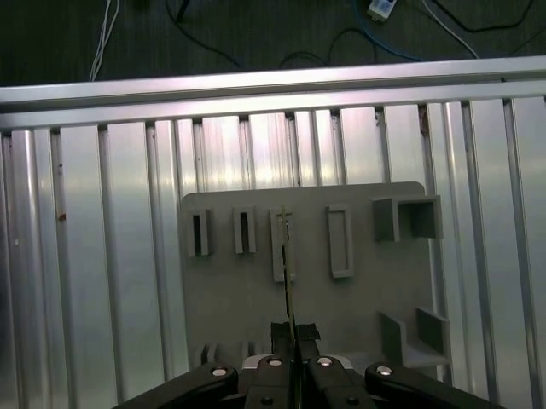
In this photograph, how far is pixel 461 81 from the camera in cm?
30.4

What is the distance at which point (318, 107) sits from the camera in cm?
29.4

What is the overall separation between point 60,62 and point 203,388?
52.93 inches

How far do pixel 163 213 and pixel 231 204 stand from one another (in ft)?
0.195

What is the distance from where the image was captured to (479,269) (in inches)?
11.68

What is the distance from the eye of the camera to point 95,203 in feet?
0.927

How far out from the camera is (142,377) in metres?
0.279

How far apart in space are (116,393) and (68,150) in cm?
20.7

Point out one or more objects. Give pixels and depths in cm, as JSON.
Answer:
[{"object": "ribbed aluminium table", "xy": [103, 256], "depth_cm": 28.1}, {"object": "fixture", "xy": [240, 298], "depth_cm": 27.7}]

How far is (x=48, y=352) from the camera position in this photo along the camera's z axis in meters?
0.275

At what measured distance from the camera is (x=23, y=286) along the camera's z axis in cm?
27.7

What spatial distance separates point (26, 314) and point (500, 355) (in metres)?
0.407

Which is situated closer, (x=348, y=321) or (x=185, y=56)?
(x=348, y=321)

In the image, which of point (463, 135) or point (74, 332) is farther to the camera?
point (463, 135)

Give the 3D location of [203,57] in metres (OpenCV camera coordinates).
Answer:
(-0.228, -0.509, 1.126)

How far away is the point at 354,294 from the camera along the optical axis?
281 mm

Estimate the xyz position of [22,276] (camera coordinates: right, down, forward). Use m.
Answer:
(-0.206, 0.056, 0.277)

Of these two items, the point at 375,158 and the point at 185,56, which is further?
the point at 185,56
